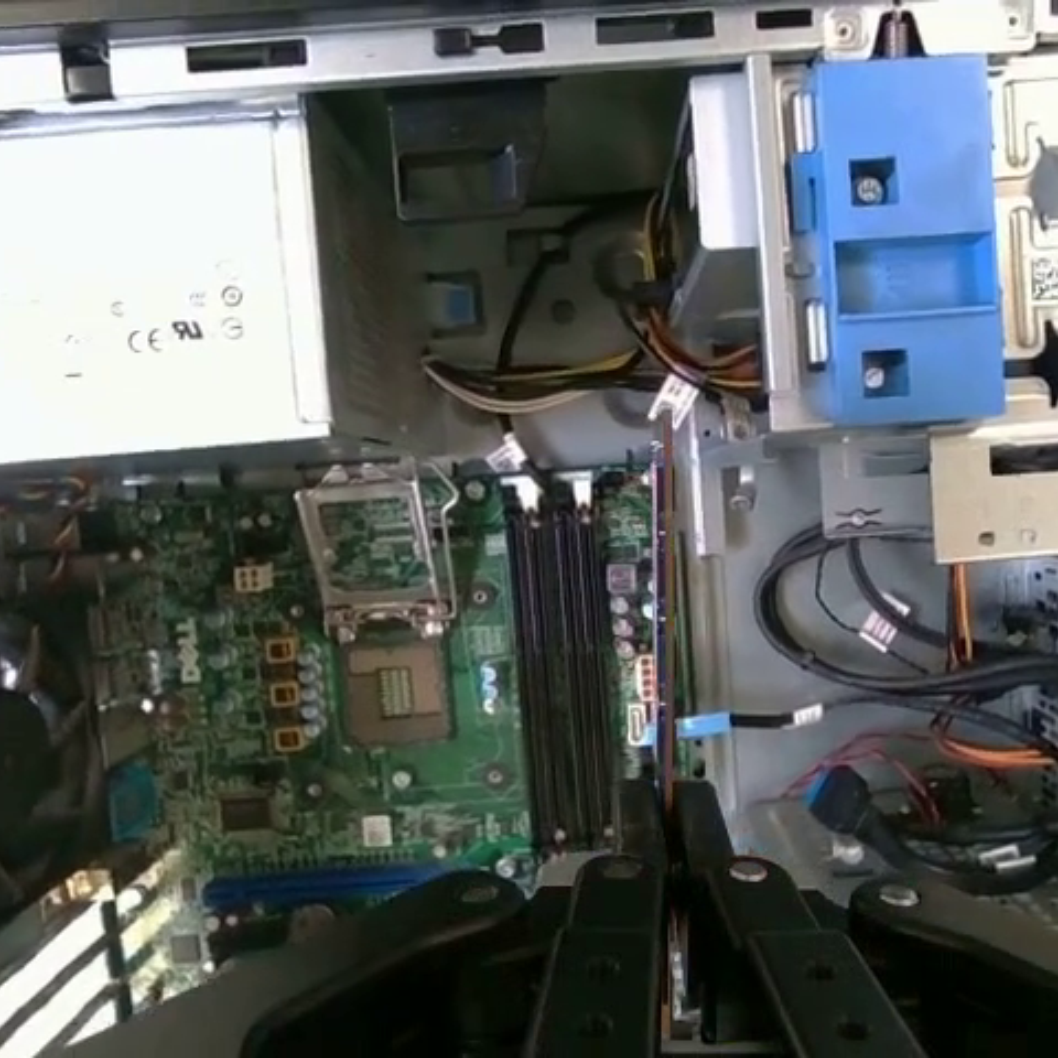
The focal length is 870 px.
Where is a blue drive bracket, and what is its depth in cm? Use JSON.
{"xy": [895, 230], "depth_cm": 19.6}
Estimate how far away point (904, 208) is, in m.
0.196
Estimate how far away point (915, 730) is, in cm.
36.4
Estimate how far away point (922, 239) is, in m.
0.198
